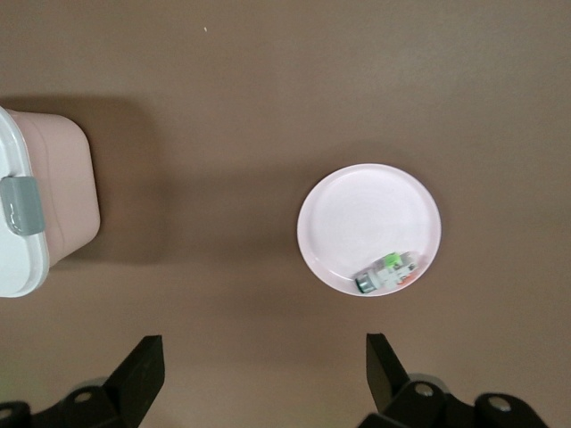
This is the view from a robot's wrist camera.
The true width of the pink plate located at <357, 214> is 187 millimetres.
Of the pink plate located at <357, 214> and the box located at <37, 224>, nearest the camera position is the box.
